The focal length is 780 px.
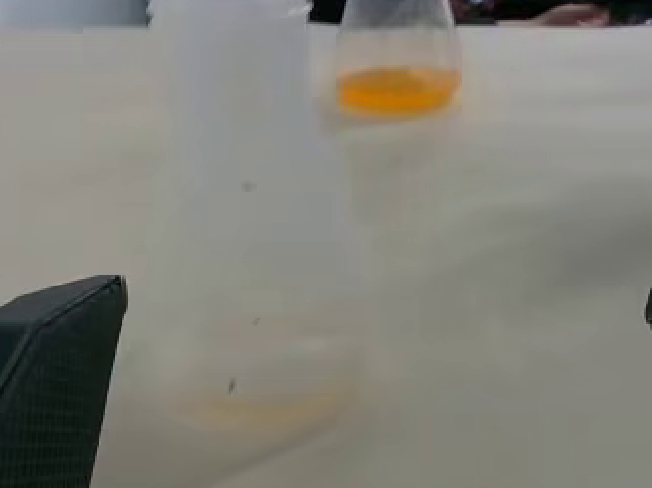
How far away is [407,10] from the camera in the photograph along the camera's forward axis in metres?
0.486

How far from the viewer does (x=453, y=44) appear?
0.515 m

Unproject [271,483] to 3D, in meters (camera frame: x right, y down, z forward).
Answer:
(-0.015, 0.067, 0.215)

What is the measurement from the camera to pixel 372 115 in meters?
0.543

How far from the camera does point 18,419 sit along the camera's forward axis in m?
0.068

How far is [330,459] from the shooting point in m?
0.223

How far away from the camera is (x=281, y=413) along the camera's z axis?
242 millimetres

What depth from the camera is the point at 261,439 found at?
23.2 cm

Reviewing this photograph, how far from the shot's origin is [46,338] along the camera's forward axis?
7.6cm

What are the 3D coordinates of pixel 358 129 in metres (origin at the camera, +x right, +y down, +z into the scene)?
(0.021, -0.075, 0.513)

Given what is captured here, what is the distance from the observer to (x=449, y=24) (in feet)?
1.664
